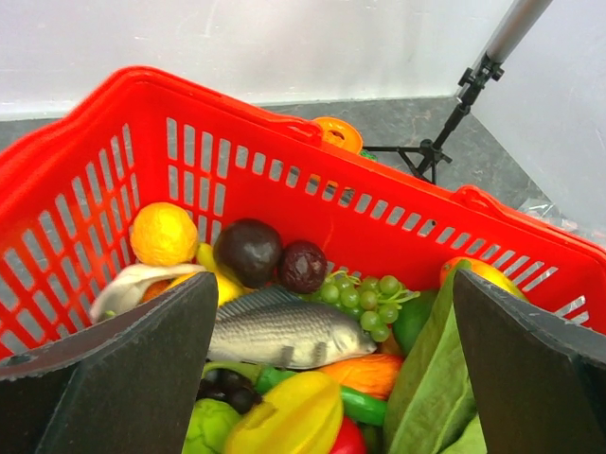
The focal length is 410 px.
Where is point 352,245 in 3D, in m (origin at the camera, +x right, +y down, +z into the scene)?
(0.049, 0.018, 0.394)

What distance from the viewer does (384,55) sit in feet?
2.55

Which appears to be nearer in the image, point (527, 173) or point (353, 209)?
point (353, 209)

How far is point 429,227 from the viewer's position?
1.184ft

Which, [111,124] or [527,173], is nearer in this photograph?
[111,124]

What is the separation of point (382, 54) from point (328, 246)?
52.5 centimetres

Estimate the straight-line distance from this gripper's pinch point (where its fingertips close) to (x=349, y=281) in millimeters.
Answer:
263

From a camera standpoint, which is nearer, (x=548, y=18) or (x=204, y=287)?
(x=204, y=287)

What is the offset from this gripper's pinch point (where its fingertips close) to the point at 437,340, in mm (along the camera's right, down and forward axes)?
(90, 66, 150)

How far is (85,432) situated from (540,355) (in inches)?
3.47

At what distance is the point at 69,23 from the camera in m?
0.53

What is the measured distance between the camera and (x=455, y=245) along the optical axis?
1.190ft

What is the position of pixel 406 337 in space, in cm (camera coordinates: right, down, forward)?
(9.6, 10.2, 36.9)

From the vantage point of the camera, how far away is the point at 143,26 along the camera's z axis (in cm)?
56.8

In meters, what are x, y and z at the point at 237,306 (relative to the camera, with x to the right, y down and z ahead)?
(-0.057, 0.070, 0.366)

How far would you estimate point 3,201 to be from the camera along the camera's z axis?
224mm

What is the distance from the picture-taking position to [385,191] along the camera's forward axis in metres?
0.34

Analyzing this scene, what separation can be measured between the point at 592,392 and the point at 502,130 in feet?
3.11

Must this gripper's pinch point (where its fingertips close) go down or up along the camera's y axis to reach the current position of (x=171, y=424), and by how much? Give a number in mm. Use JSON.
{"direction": "down", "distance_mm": 33}

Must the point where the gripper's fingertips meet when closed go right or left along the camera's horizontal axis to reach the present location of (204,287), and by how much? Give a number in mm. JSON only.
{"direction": "left", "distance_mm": 43}

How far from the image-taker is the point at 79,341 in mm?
89

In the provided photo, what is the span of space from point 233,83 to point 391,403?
1.853 feet

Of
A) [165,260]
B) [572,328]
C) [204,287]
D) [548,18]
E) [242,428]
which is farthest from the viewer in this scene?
[548,18]

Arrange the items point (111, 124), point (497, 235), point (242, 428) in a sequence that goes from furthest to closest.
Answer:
point (497, 235) → point (111, 124) → point (242, 428)

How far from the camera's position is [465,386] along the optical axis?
0.853ft

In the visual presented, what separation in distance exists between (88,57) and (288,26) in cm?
29.0

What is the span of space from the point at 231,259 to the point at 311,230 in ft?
0.27
